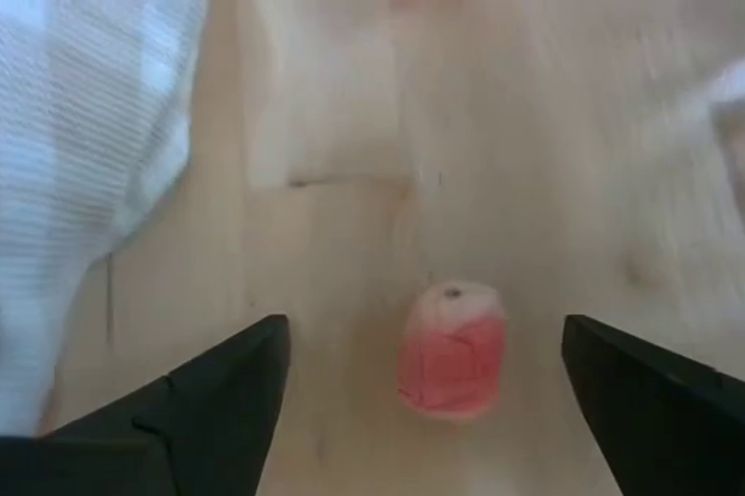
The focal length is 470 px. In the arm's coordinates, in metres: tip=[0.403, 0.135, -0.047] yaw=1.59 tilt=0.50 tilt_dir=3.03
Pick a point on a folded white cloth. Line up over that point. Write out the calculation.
Folded white cloth: at (56, 170)
Where the gripper would land: (431, 336)
Error right in the image: about -0.072 m
Error up in the image: about 0.029 m
Image right, in the arm's axes = (cos(yaw), sin(yaw)) = (cos(1.59), sin(1.59)) = (-0.019, 1.000)
Image up, in the arm's axes = (-sin(yaw), cos(yaw)) = (-1.000, -0.019)
Move = error right * image right + error up * image up = -0.072 * (-0.019, 1.000) + 0.029 * (-1.000, -0.019) = (-0.028, -0.073) m
Target = tip + move = (0.403, 0.135) + (-0.028, -0.073) = (0.375, 0.062) m
Length of the move = sqrt((-0.028)^2 + (-0.073)^2) = 0.078 m
Lined up already (within 0.02 m)? 0.078 >= 0.02, so no
